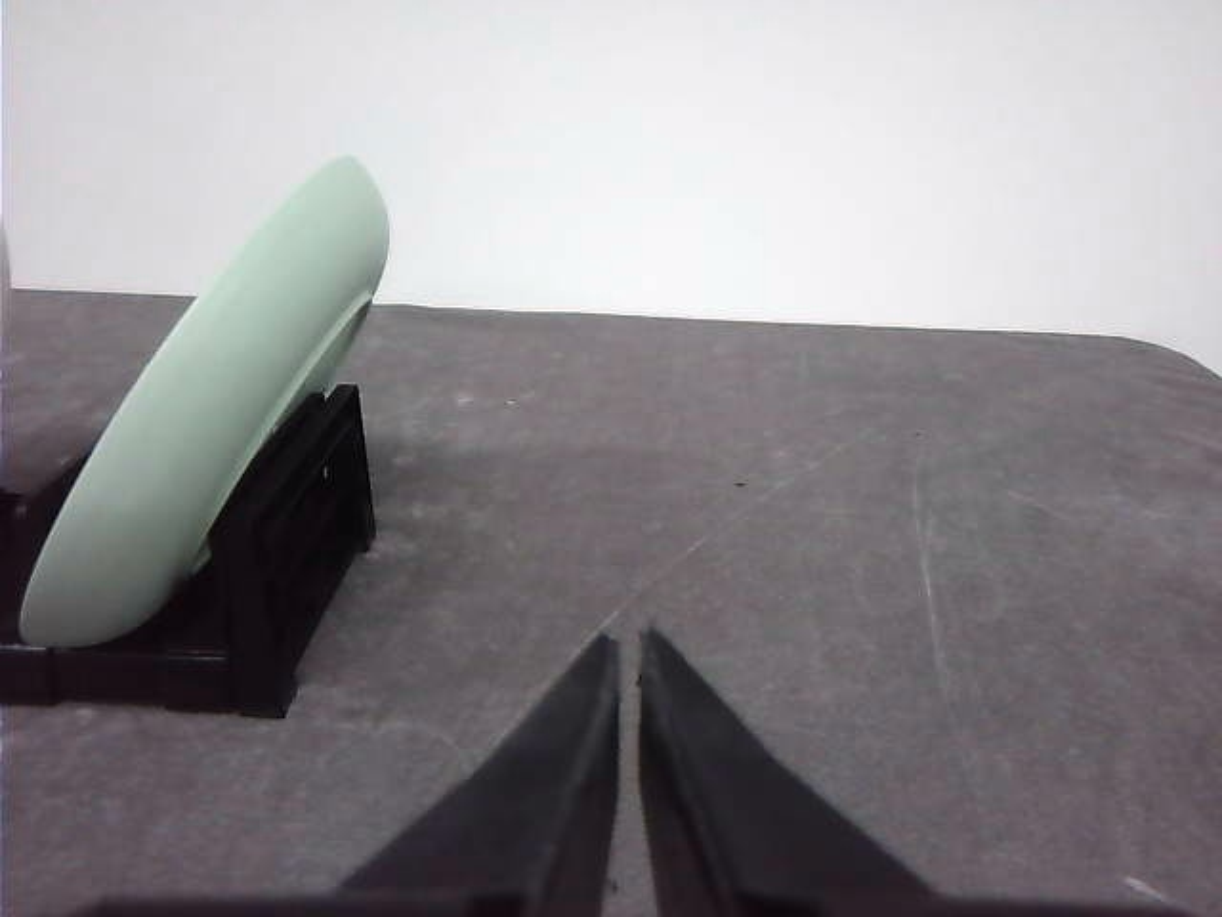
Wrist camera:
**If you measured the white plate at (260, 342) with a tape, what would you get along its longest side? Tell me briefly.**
17.6 centimetres, roughly.

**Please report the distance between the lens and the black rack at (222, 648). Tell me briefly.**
Looks like 29.5 centimetres.

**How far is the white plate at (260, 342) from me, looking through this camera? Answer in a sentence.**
I'd estimate 23.9 centimetres.

